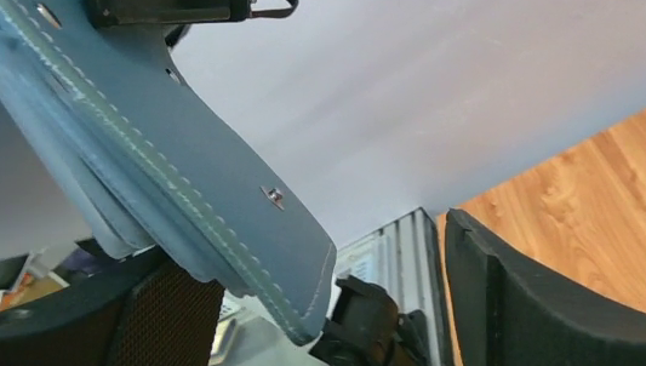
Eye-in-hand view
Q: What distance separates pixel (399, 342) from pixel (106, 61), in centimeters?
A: It comes to 49.7 centimeters.
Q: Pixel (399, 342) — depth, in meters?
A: 0.553 meters or so.
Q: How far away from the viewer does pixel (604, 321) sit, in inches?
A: 2.7 inches.
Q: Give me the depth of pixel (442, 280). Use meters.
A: 0.667 meters, roughly.
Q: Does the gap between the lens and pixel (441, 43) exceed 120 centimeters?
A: No
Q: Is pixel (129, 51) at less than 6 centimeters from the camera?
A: No
